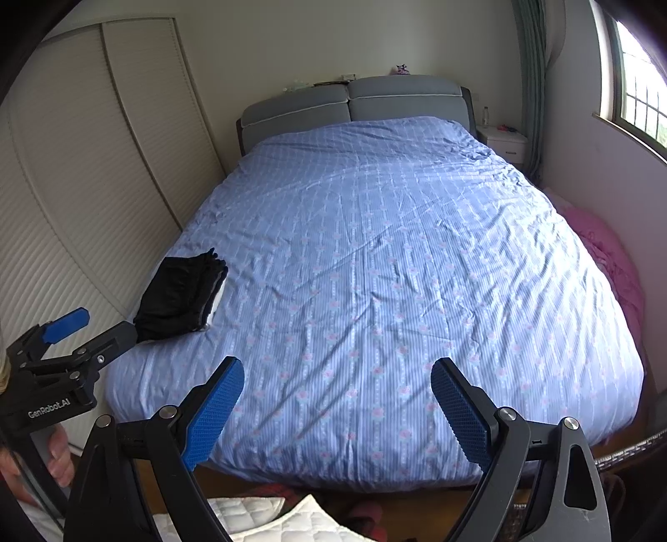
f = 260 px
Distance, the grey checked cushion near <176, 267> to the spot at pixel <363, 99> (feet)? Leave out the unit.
Grey checked cushion not found.

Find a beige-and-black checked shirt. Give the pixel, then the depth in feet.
Beige-and-black checked shirt not found.

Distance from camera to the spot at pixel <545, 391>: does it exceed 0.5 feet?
Yes.

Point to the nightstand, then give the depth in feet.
<505, 139>, 5.0 feet

